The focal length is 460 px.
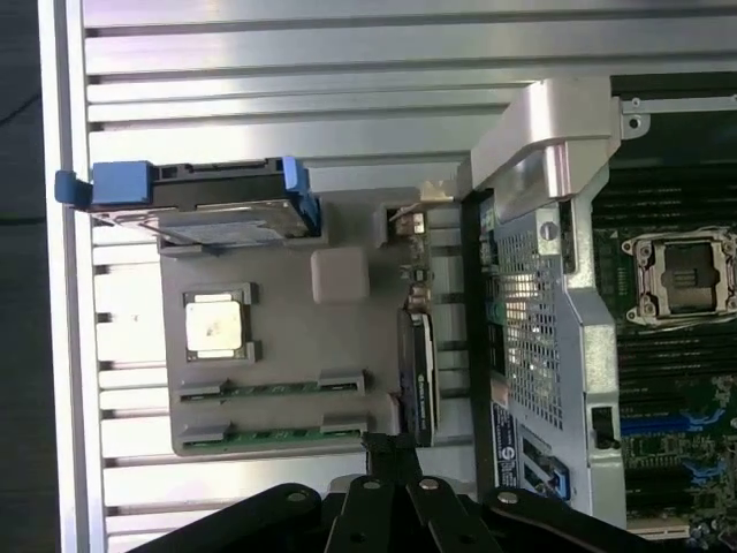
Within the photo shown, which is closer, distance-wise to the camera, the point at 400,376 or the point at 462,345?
the point at 400,376

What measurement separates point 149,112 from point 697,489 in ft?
1.803

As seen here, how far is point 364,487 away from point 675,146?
320mm

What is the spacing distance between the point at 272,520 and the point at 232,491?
322mm

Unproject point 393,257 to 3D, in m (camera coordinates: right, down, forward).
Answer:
(0.021, -0.020, 0.371)

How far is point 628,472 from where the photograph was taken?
364 millimetres

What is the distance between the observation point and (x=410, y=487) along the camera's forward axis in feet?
0.362

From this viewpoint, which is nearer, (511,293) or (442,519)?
(442,519)

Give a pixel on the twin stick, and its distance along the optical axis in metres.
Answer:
(271, 434), 0.359 metres

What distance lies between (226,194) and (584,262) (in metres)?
0.184

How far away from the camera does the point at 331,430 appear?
0.350 metres

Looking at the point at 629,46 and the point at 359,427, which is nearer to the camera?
the point at 359,427

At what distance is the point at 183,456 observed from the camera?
0.371 meters

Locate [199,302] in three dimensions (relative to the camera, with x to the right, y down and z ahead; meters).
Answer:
(-0.132, 0.016, 0.355)

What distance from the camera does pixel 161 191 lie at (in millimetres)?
223

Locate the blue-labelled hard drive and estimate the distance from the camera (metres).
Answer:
(219, 213), 0.235 metres

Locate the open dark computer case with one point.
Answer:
(541, 138)

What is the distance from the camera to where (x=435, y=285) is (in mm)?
381

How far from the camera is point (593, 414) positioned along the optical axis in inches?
8.39

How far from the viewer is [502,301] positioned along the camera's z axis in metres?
0.325

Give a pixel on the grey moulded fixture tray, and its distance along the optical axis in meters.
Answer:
(346,328), 0.369 meters
